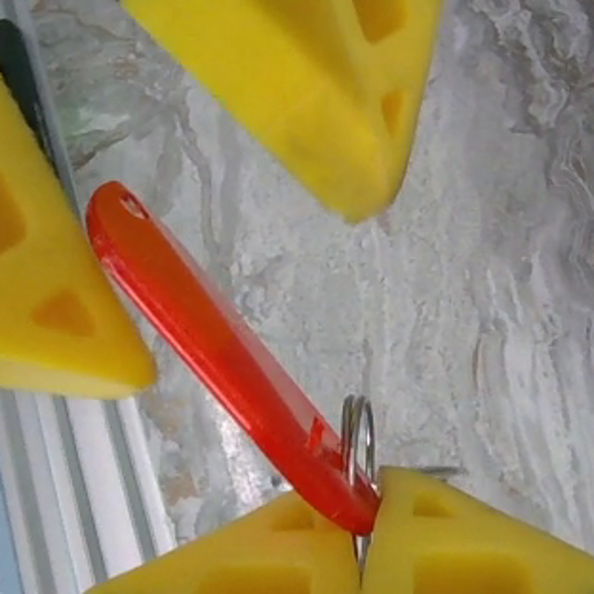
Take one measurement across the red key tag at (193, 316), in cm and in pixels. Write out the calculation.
Actual span ≈ 4.5 cm
Edge pixels: (92, 199), (372, 523)
Span in the image = √((372 − 92)² + (523 − 199)²) = 428 px
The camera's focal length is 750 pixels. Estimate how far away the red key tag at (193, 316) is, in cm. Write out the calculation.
Depth = focal length × actual span ÷ span in the image = 750 × 4.5 ÷ 428 = 7.9 cm
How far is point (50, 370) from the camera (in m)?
0.074
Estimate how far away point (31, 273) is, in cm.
7.2
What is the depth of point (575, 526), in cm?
34.3
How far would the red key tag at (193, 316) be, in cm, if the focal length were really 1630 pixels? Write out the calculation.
Depth = focal length × actual span ÷ span in the image = 1630 × 4.5 ÷ 428 = 17.1 cm
